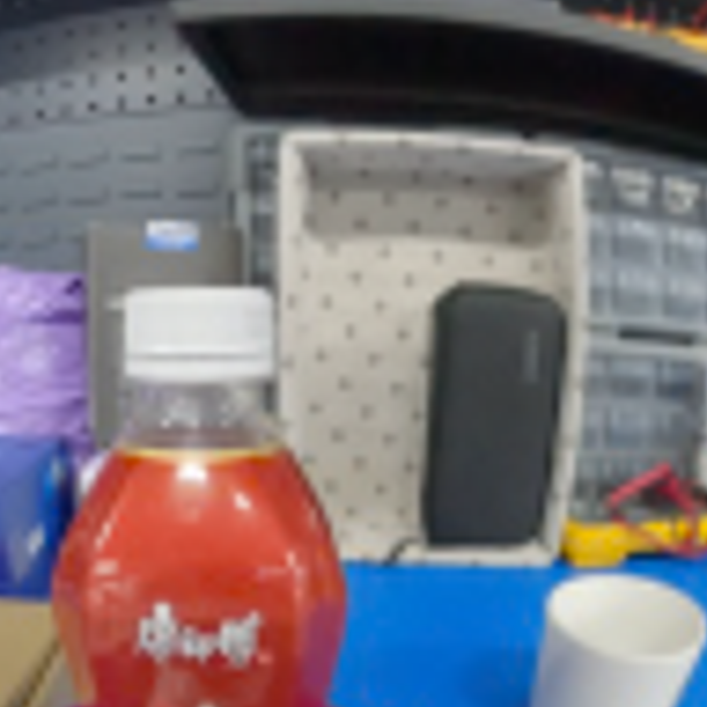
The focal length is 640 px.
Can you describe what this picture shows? A bottle of reddish drink and a white cup stand at the front of a cluttered workspace with a blue surface, with a dark case in a spotted fabric bin and storage drawers behind them.
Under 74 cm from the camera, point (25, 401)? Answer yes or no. Yes
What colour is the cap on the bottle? The bottle's cap is white.
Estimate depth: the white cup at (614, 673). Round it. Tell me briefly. Depth: 24 cm.
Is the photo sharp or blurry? The photo is blurry, with fine details and small text hard to make out.
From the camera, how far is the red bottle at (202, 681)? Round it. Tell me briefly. 9 cm.
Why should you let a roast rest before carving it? Resting lets the juices settle back into the meat, so less of them runs out when you cut it.
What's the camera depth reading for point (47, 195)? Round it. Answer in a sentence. I'd say 74 cm.
